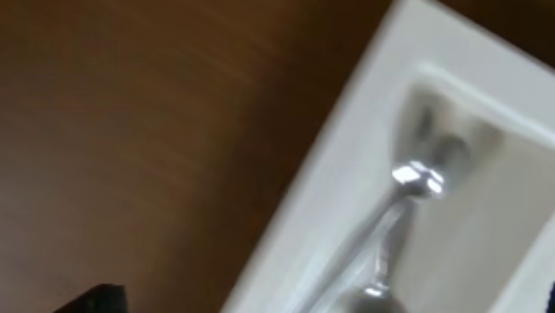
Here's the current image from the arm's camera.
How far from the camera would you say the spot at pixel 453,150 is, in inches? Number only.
9.5
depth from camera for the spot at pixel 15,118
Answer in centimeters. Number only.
27.8
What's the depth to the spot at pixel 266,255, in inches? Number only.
8.9
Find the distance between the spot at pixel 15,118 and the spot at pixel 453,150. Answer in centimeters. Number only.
21.6
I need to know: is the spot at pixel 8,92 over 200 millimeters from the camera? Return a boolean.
True
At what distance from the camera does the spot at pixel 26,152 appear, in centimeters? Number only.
28.0
